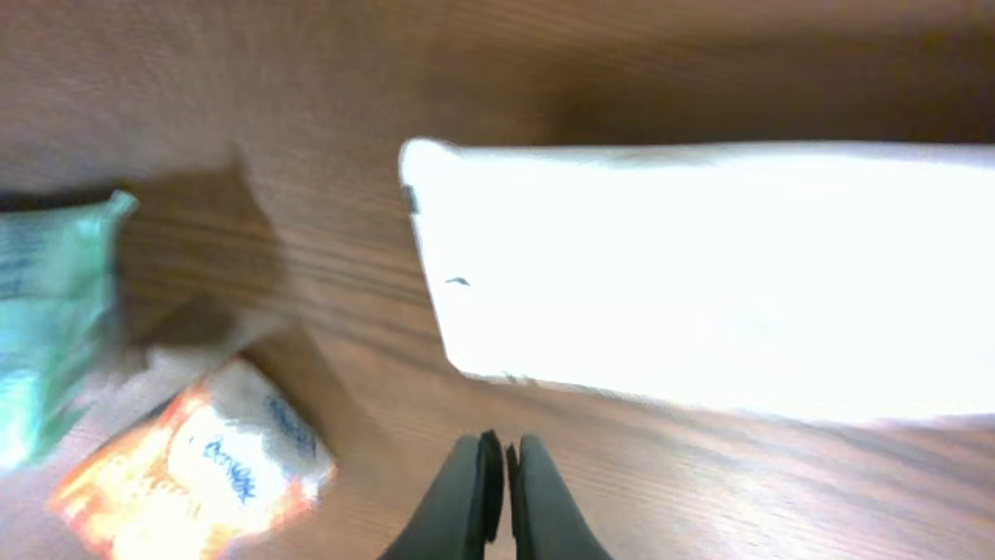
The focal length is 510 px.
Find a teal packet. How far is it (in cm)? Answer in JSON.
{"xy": [59, 339], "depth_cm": 12.7}
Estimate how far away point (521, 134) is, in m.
0.14
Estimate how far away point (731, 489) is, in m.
0.16
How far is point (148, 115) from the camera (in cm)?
14.5
